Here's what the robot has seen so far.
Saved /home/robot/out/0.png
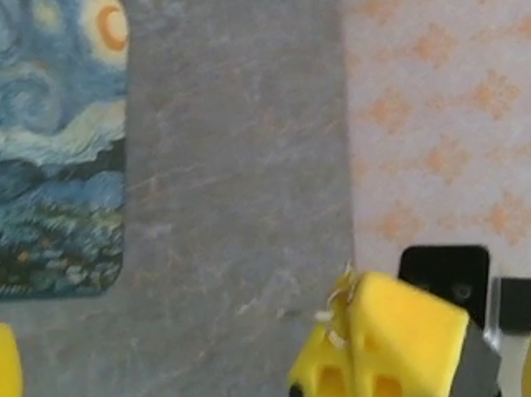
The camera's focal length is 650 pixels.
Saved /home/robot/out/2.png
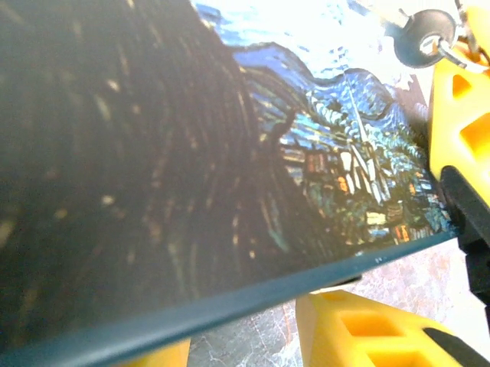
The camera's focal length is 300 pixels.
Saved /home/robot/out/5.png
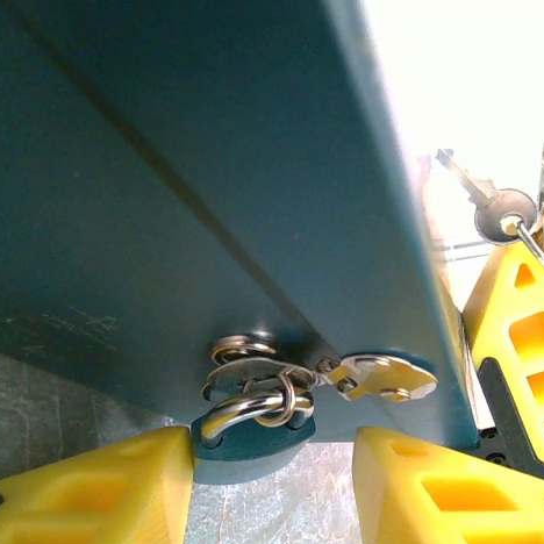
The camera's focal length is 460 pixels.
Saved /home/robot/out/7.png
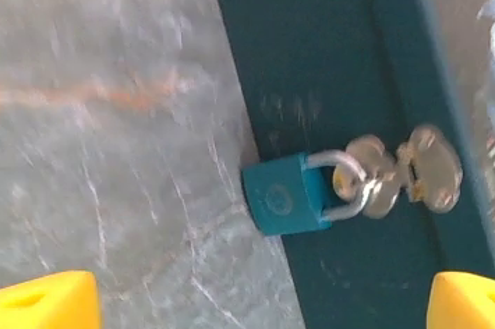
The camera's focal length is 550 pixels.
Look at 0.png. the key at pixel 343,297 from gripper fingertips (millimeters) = 97
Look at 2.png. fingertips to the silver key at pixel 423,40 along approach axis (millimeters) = 15
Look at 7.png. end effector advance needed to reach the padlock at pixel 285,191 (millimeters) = 73
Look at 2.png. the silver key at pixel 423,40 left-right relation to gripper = right
